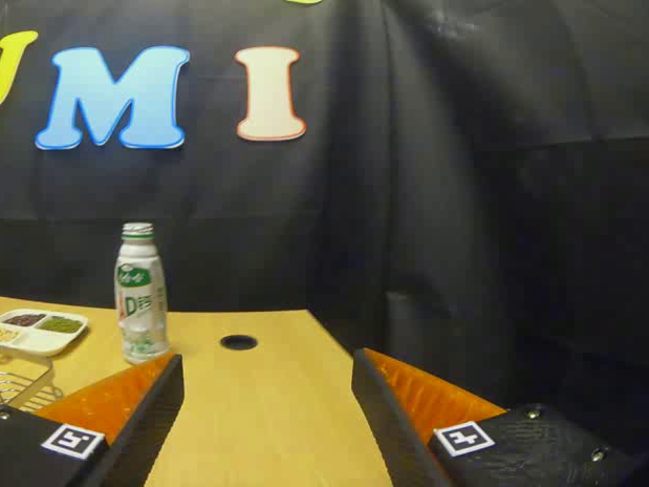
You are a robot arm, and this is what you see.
closest between the wooden table located at (264, 450) and the divided snack tray located at (39, 330): wooden table
range to the white drink bottle located at (141, 293) (millimetres): 344
how much farther the surface at (191, 7) is than the surface at (473, 15) (millimetres): 103
camera distance the surface at (452, 100) minus the surface at (499, 395) (millimetres): 142
the surface at (7, 358) depth (from camera) (millimetres): 257
the surface at (456, 29) observed depth (millimetres): 601
the surface at (428, 342) distance from viewpoint (millimetres): 663
line length the white drink bottle located at (141, 293) to the wooden table located at (264, 450) (millimetres): 240
